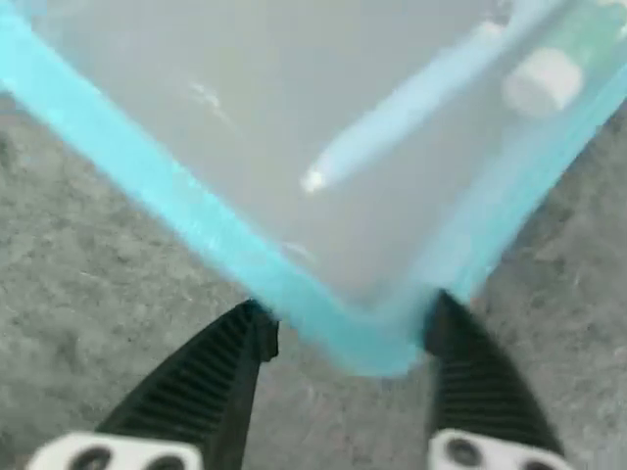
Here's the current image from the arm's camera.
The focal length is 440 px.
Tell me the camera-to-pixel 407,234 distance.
17.0 cm.
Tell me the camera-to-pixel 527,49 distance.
16.3 cm.
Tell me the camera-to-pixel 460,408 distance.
8.6 cm.
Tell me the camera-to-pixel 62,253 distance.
16.9 cm.
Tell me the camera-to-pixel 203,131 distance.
16.1 cm.
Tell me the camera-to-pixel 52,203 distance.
16.4 cm.
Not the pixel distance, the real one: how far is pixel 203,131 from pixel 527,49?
12.3 cm.
